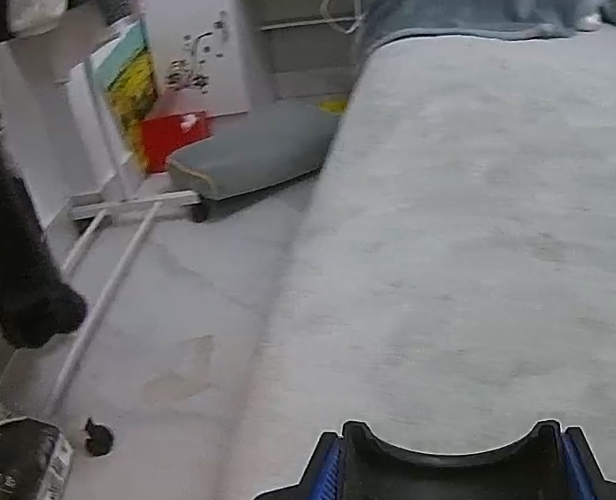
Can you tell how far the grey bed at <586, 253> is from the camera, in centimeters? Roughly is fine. 31 centimeters
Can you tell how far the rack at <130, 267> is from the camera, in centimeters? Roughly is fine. 121 centimeters
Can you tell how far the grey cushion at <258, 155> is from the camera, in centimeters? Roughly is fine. 132 centimeters
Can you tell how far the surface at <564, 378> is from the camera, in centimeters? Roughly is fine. 23 centimeters
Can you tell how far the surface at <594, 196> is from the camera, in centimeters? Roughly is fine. 36 centimeters
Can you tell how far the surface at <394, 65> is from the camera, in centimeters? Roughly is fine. 69 centimeters
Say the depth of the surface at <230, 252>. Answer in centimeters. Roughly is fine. 118 centimeters
